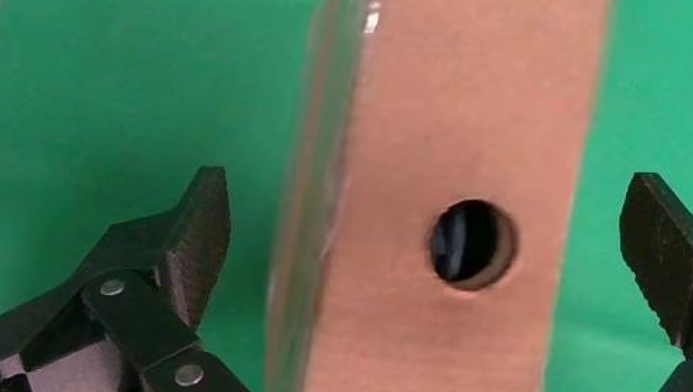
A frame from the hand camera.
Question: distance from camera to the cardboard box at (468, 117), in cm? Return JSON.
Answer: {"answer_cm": 12.9}

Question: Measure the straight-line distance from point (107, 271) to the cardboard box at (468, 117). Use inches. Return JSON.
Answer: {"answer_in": 2.9}

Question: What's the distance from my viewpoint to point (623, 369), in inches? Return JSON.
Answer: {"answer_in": 15.4}

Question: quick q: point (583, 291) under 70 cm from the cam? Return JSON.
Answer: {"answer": true}

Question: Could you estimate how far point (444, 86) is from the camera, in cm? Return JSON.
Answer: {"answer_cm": 12.8}

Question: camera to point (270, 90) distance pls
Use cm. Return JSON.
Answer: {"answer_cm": 36.9}

